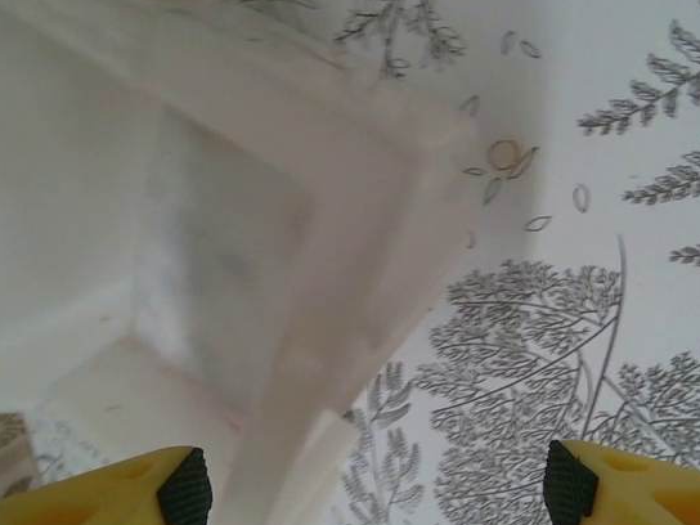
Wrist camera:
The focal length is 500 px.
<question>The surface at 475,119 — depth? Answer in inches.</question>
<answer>5.0</answer>
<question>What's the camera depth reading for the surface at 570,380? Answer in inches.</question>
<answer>5.4</answer>
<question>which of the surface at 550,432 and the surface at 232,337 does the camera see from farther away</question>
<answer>surface at 232,337</answer>
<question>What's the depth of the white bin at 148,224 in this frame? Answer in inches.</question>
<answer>7.7</answer>
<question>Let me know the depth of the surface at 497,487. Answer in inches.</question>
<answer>6.4</answer>
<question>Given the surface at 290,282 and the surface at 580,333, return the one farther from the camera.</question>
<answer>surface at 290,282</answer>
